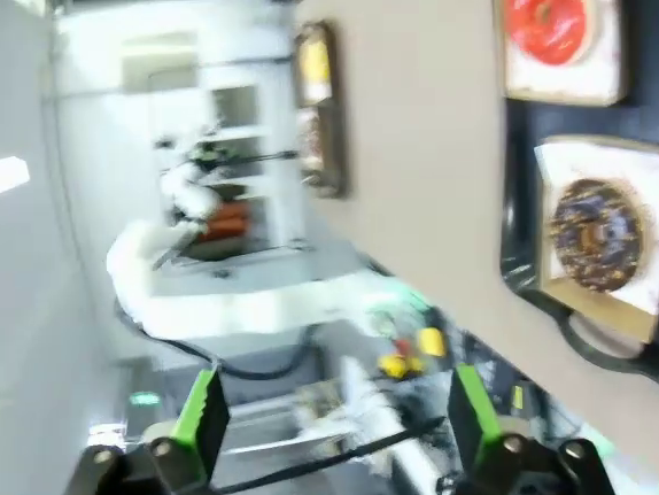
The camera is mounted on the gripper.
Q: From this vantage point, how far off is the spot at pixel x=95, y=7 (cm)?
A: About 311.2 cm
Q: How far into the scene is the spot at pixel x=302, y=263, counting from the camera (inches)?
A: About 179.1 in
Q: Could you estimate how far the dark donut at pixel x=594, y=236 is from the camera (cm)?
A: About 28.9 cm
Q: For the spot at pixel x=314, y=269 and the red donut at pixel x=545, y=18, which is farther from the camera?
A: The spot at pixel x=314, y=269
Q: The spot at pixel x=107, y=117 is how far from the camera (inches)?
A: About 136.8 in
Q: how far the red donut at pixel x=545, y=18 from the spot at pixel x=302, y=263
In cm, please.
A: About 431.5 cm
